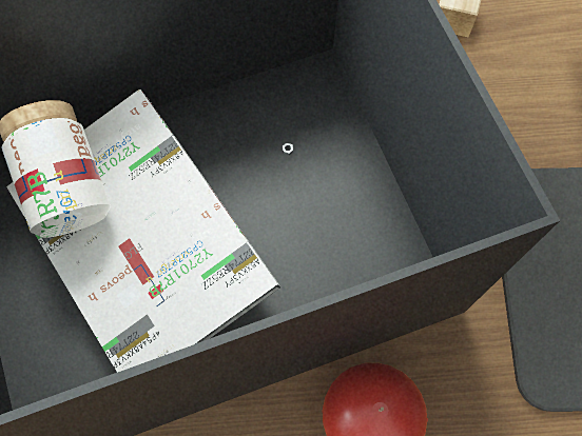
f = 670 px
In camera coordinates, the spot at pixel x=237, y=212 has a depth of 25 in.
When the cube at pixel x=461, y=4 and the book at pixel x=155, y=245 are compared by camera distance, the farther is the cube.
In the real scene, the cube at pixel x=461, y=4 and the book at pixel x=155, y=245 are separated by 15 in, point to point.
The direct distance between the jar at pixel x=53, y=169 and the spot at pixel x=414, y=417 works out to 13 in.
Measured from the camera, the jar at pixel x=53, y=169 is 20 in away.
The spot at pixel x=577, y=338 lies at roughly 23 in from the camera.
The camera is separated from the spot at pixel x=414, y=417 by 20 in.
